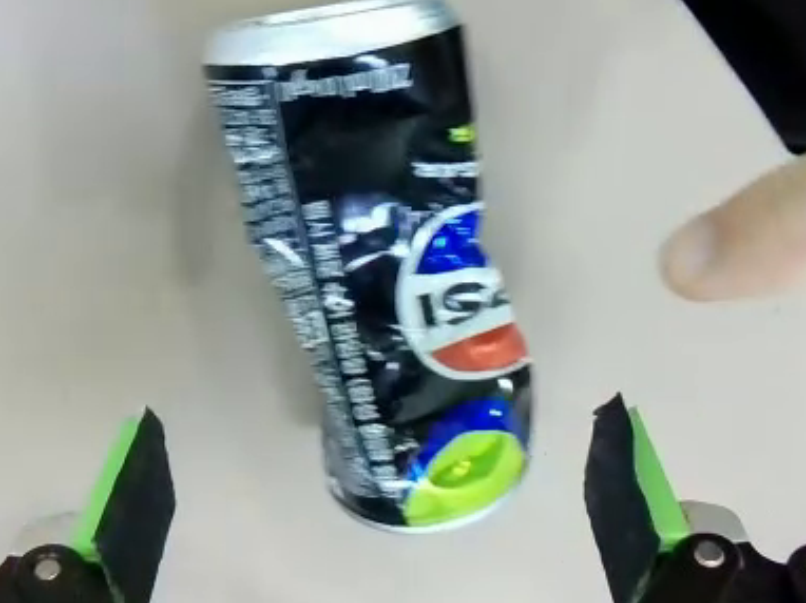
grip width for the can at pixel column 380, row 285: 4 centimetres
